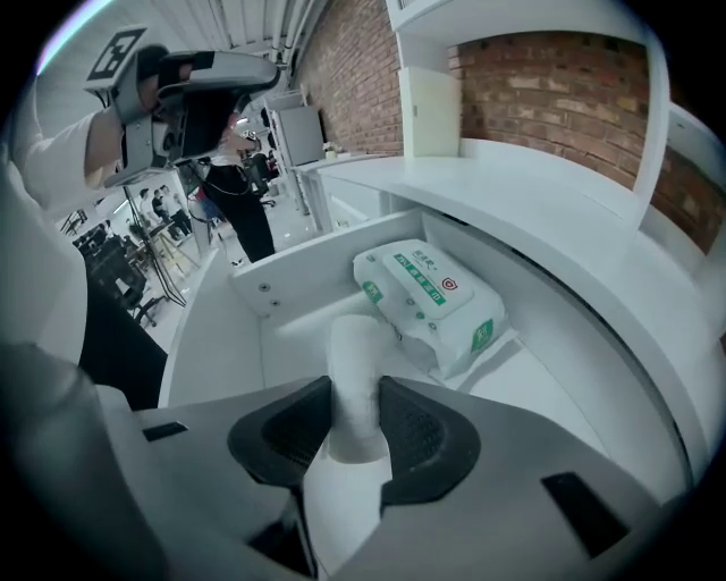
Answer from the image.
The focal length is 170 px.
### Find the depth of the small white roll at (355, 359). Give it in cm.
~10.2 centimeters

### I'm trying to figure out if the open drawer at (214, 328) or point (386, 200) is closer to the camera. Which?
the open drawer at (214, 328)

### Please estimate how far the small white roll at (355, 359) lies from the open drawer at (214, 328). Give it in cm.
~13.4 centimeters

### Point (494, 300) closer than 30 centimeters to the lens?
yes

